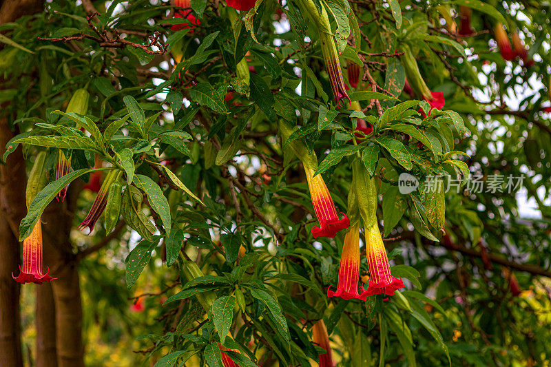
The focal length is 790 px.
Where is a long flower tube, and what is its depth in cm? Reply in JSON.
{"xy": [372, 235], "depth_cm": 103.2}
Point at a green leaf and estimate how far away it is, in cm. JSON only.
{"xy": [46, 200], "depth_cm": 89.1}
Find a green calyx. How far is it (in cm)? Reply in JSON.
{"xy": [36, 178], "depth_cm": 110.7}
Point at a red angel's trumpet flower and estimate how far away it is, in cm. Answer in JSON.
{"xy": [349, 268], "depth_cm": 105.2}
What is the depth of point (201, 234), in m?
1.133
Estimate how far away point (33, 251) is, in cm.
106.4
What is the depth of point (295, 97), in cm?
106.7
